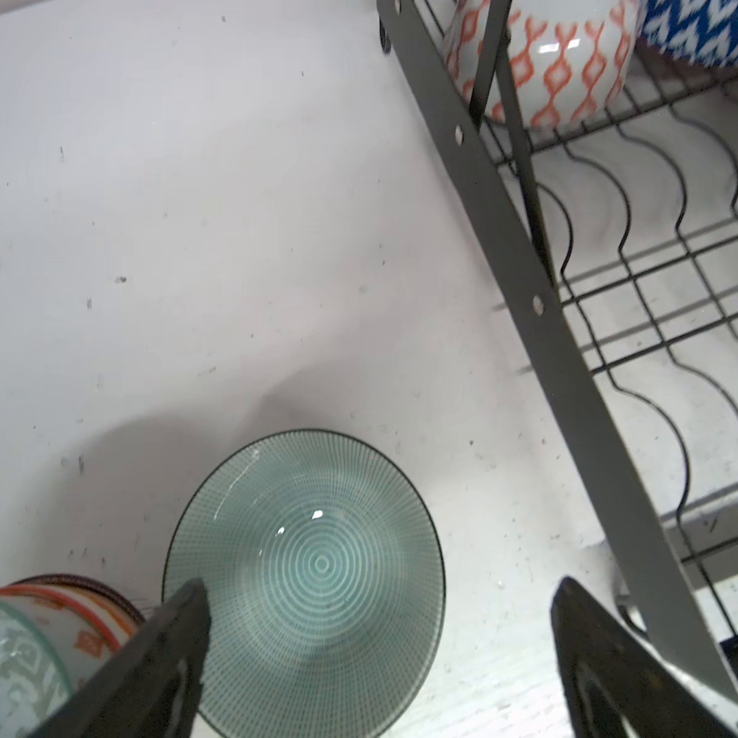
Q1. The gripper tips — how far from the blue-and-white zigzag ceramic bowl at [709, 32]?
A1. 0.335 m

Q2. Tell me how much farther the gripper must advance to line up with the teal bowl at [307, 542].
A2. 0.090 m

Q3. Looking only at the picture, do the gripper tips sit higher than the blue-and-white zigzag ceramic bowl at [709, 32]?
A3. No

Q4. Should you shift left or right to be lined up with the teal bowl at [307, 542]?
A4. Left

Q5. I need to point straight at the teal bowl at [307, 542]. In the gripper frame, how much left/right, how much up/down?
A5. 0.036 m left, 0.088 m down

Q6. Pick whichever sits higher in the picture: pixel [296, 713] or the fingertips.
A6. The fingertips

